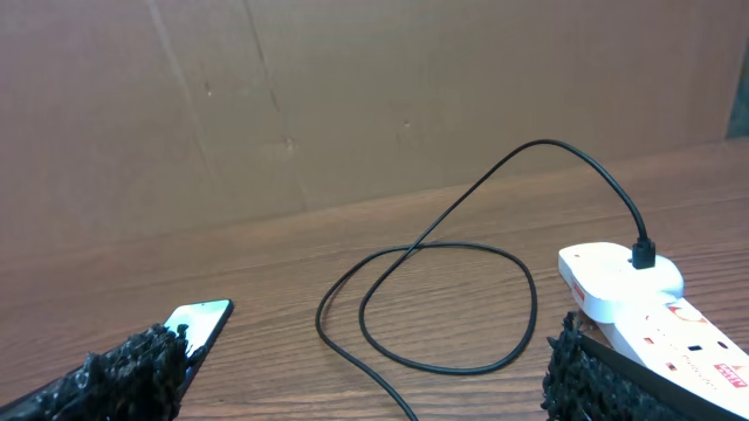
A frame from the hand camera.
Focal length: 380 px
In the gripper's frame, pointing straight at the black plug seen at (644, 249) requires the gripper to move down.
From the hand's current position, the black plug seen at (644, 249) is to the right.
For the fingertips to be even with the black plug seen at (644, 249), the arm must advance 0.167 metres.
